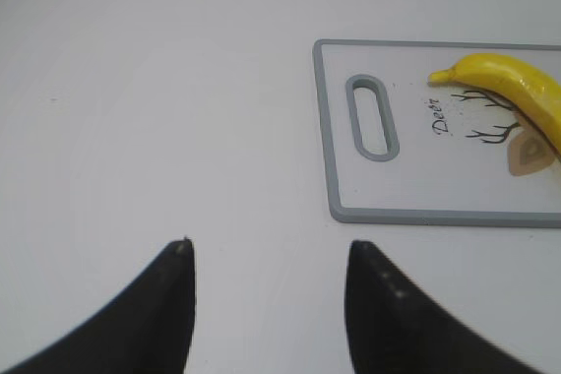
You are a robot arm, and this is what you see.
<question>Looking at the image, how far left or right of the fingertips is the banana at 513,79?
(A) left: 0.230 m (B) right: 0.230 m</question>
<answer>B</answer>
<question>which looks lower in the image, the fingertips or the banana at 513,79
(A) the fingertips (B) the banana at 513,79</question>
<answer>A</answer>
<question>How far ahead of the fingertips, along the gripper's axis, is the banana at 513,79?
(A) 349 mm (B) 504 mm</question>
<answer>A</answer>
